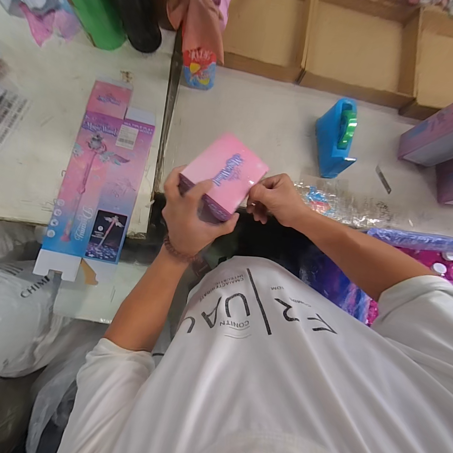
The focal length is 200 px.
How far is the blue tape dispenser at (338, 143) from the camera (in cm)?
60.0
